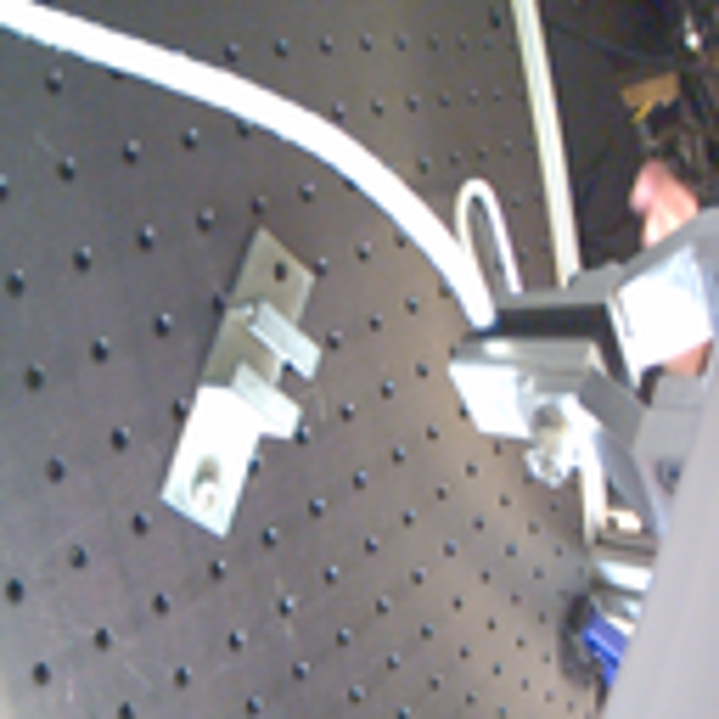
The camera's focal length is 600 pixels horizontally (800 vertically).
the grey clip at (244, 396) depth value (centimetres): 19.9
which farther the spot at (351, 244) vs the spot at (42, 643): spot at (351, 244)
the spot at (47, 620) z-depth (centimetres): 18.0
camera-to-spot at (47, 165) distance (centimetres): 18.2
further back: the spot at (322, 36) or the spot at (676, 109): spot at (676, 109)
